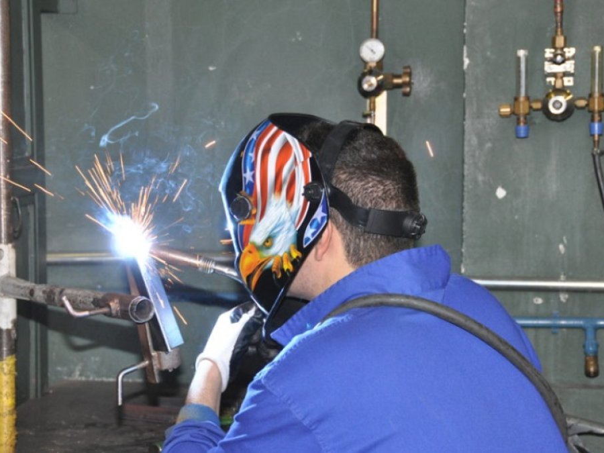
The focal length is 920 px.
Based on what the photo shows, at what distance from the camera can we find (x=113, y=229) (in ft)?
13.0

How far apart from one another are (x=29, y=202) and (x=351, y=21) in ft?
4.93

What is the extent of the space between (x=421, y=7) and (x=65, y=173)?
5.31 ft

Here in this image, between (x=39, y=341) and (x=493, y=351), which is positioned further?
(x=39, y=341)

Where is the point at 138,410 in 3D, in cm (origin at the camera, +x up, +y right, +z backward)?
(-71, -63, -349)

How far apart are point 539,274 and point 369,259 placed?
1.96 meters

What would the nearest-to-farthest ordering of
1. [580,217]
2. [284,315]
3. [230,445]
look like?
[230,445] < [284,315] < [580,217]

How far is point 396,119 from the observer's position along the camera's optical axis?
3712 millimetres

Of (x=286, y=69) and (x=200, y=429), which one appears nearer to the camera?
(x=200, y=429)

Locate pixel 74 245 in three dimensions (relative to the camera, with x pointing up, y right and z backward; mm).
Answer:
(-84, -976, -3904)

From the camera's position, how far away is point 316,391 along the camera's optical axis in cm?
140

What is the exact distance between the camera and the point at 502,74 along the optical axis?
3464 millimetres

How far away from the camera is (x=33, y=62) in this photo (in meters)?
3.72

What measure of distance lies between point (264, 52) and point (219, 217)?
705mm

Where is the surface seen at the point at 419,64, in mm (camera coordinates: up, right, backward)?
(646, 470, -3674)

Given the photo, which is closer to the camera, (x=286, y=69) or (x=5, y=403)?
(x=5, y=403)

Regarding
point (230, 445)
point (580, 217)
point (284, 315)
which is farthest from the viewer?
point (580, 217)

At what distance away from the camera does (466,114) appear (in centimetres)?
351

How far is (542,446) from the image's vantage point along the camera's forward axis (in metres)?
1.51

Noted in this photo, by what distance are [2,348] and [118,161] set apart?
1631mm

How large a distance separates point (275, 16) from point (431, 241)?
1110 millimetres

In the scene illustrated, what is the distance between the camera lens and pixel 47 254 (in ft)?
12.7

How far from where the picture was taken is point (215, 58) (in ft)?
12.4
